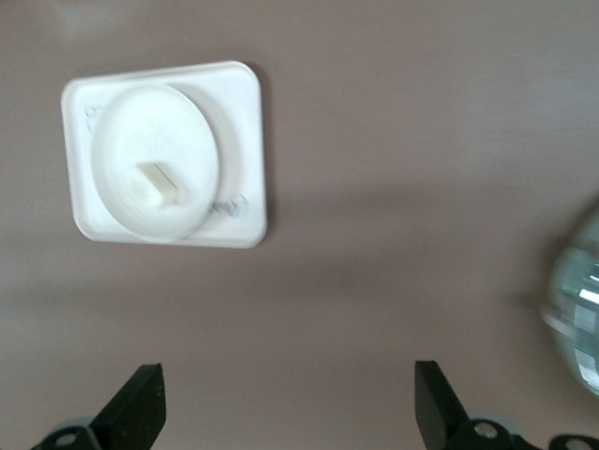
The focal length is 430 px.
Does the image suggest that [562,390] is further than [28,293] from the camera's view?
No

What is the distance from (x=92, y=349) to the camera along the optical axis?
0.68 metres

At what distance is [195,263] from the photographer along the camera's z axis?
1.887 ft

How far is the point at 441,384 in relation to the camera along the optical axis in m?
0.13

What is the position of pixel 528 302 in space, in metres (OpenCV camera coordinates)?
(0.235, 0.079, 0.426)

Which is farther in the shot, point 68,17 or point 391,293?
point 68,17

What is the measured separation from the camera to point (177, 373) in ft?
2.03

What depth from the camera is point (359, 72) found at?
1.481 feet

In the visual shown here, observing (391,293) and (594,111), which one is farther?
(391,293)

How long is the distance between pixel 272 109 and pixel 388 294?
0.828ft

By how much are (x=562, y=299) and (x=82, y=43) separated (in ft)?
2.13

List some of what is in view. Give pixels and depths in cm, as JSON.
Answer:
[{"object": "tray", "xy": [244, 147], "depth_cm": 51.6}, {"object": "plate", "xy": [173, 131], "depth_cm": 55.1}, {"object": "bun", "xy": [156, 183], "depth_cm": 54.6}]

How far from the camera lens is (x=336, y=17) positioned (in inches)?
17.75

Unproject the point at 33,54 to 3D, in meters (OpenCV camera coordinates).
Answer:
(-0.385, -0.247, 0.623)

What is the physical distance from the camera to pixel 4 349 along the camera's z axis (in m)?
0.76

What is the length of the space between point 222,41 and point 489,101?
0.31 metres

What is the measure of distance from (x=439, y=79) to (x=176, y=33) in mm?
326

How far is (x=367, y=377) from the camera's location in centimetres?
50.9
